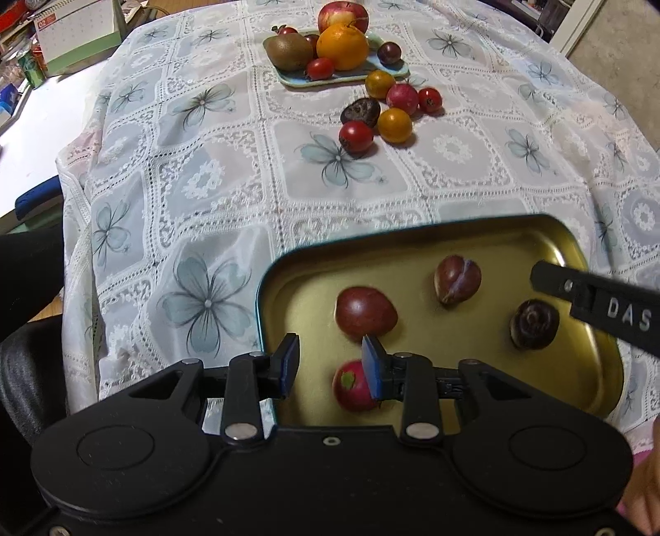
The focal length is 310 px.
What's the camera depth reading for pixel [543, 269]?
5.5 in
What margin of depth does pixel [380, 211] have over pixel [354, 506]?
8.8 in
Does pixel [566, 204] sit beyond the 20 in mark from the camera?
No
What's the depth of pixel [445, 206] in this frame?
10.6 in
Between pixel [152, 344] and pixel [386, 123], which is at greater depth?
Pixel [386, 123]
